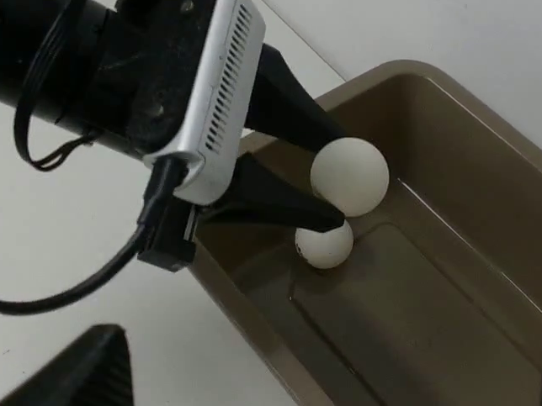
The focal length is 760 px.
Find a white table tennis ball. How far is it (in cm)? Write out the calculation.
Pixel: (349, 171)
Endpoints: (321, 150), (382, 198)
Size in the image = sqrt((382 - 321)^2 + (198 - 150)^2) = 78 px
Real size: about 4.0 cm
Distance from the camera = focal length * real size / size in the image = 760 * 4.0 / 78 = 39.0 cm
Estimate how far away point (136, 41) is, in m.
0.31
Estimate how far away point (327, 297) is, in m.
0.53
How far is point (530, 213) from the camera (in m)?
0.51
